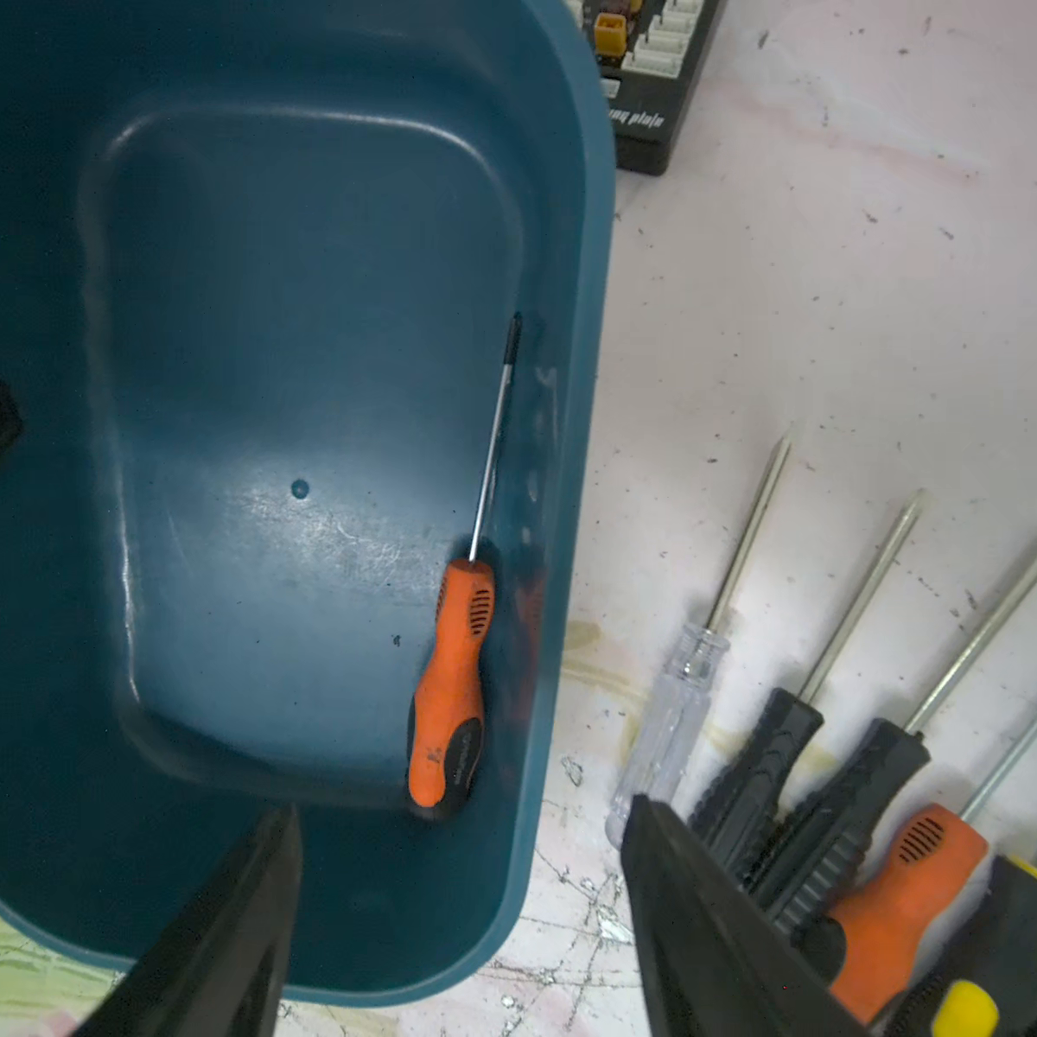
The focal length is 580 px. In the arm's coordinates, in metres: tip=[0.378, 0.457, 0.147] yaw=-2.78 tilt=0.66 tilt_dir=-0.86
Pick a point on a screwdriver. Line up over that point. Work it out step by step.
Screwdriver: at (456, 672)
Spot straight below the gripper: (509, 767)
Error right in the picture ≈ -0.024 m
Error up in the picture ≈ 0.016 m
Picture right, in the arm's axes = (cos(yaw), sin(yaw)) = (cos(-2.78), sin(-2.78)) = (-0.935, -0.354)
Picture up, in the arm's axes = (-sin(yaw), cos(yaw)) = (0.354, -0.935)
Move = error right * picture right + error up * picture up = -0.024 * (-0.935, -0.354) + 0.016 * (0.354, -0.935) = (0.028, -0.006) m
Goal = tip + move = (0.378, 0.457) + (0.028, -0.006) = (0.406, 0.451) m
Distance to move = sqrt(0.028^2 + (-0.006)^2) = 0.029 m
Lined up to begin with (within 0.02 m)? 0.029 >= 0.02, so no
